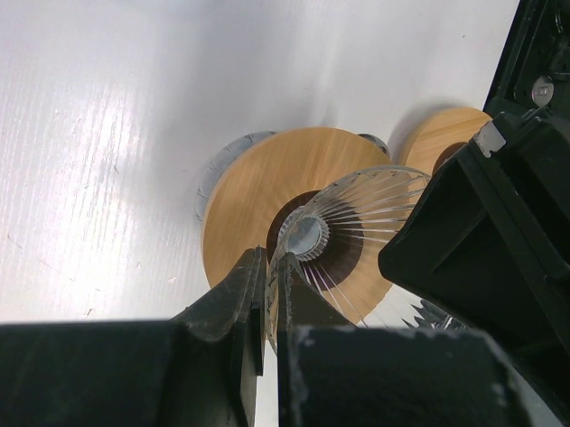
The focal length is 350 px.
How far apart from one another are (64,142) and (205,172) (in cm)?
9.3

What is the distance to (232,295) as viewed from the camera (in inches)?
3.65

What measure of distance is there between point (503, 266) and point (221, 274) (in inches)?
4.69

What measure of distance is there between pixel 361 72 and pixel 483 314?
0.225 m

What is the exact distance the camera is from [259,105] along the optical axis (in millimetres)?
266

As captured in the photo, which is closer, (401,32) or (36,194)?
(36,194)

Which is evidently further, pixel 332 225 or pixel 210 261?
pixel 332 225

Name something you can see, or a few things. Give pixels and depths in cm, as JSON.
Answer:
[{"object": "wooden collar", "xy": [248, 186], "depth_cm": 16.8}]

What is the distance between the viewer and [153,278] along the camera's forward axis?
26.9cm

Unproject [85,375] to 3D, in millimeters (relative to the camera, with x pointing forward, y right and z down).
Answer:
(31, -18, 14)

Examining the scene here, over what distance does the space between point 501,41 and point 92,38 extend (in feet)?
1.134

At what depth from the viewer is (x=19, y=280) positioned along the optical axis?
23.9 centimetres

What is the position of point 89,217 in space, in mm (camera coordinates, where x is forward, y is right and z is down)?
(245, -135, 3)

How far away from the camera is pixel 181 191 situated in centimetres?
26.1

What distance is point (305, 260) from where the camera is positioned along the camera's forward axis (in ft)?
0.666

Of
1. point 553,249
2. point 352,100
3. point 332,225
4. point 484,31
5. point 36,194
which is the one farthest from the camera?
point 484,31

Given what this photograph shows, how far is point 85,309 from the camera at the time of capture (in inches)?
10.14

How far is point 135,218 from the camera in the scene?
25.5 cm
